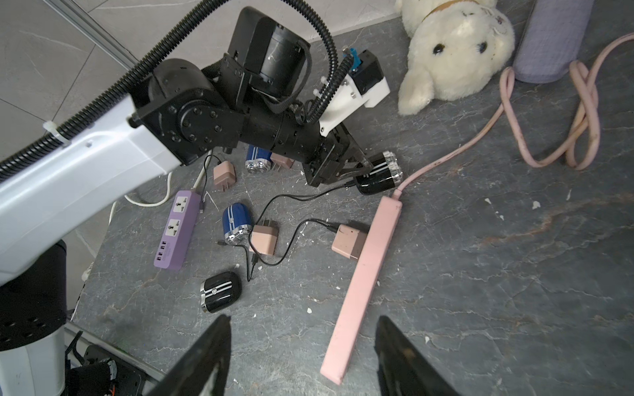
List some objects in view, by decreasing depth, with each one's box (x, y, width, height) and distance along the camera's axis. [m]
purple power strip: [154, 190, 47, 80]; 0.450 m
black charging cable: [248, 180, 108, 88]; 0.369 m
purple cylinder: [513, 0, 81, 83]; 0.302 m
white plush toy: [396, 0, 119, 115]; 0.300 m
pink power strip: [320, 196, 82, 189]; 0.269 m

